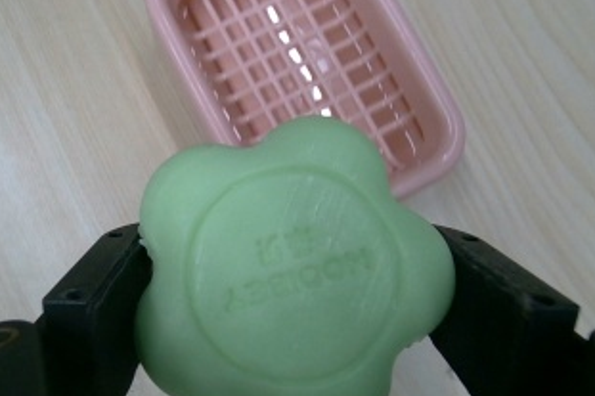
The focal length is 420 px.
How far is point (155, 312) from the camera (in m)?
0.07
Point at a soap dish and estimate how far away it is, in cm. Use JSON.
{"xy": [286, 54], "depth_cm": 16.8}
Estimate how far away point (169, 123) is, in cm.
18.2
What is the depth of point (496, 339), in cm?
7.1
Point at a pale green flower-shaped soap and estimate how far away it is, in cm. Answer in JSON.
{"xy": [303, 286], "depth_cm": 7.0}
